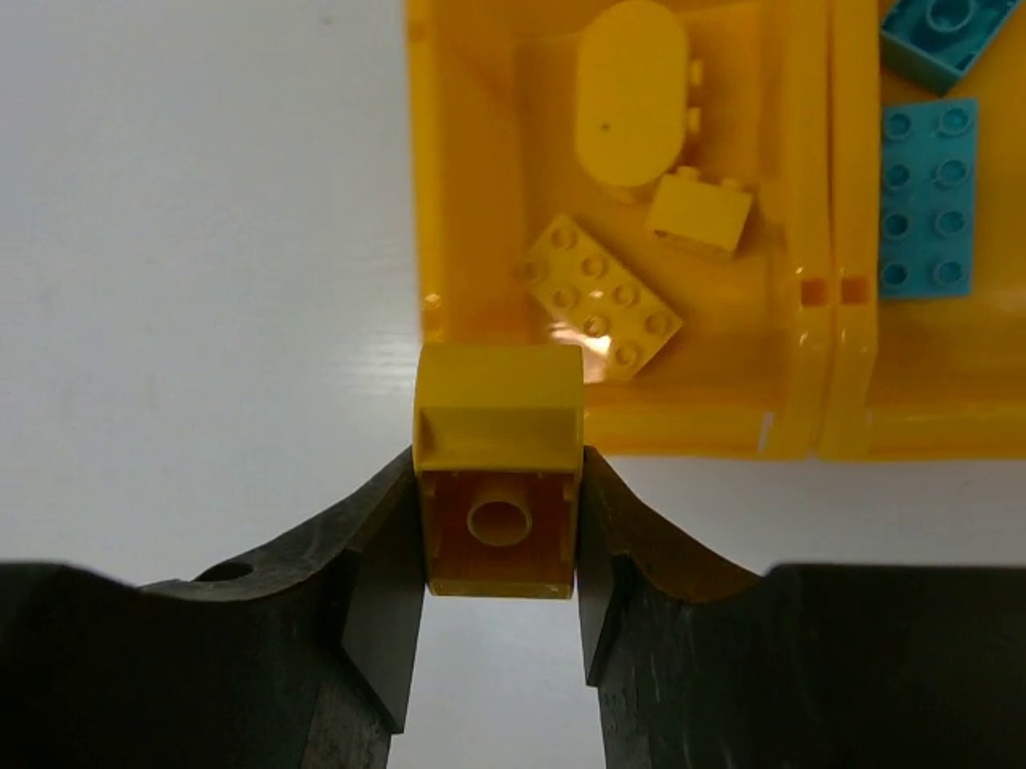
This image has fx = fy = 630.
Q: After a vertical flip (top swapped with bottom), which half of the image would the small yellow block at (702, 212) be in, right or left?
A: Right.
Q: Turning the picture a quarter turn counterclockwise, is the yellow square brick at (499, 487) then above or below the small yellow block at (702, 212)?
A: Below.
